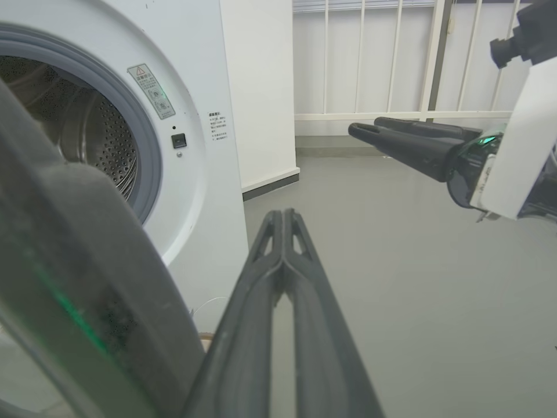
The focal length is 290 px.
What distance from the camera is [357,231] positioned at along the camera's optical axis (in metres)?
1.040

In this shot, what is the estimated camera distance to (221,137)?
494mm

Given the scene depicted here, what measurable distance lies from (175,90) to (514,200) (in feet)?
1.467

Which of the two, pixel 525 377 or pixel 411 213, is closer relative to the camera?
pixel 525 377

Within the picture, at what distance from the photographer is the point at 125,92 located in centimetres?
39.8

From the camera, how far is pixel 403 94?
4.671 feet

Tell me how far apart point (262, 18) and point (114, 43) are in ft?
2.842

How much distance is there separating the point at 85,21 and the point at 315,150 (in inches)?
61.10

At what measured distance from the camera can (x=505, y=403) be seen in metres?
0.515

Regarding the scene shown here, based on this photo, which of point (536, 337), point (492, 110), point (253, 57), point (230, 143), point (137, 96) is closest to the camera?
point (137, 96)

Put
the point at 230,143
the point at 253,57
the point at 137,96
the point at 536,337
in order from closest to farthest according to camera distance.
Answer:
1. the point at 137,96
2. the point at 230,143
3. the point at 536,337
4. the point at 253,57

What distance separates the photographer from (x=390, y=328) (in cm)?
68.6

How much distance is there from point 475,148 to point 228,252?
505 millimetres

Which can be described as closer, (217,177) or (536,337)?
(217,177)

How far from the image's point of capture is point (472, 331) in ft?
2.156

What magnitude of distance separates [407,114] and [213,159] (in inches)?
50.99

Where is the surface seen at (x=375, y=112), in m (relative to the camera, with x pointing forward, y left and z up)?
(1.512, -0.523, 0.521)

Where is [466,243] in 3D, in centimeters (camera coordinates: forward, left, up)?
(93.5, -63.0, -11.7)

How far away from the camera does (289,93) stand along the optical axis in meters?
1.254

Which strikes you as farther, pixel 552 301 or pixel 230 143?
pixel 552 301

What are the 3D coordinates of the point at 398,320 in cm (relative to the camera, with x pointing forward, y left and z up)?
(70.2, -29.6, -27.7)

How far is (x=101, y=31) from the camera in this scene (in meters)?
0.357

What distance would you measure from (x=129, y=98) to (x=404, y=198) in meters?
1.129
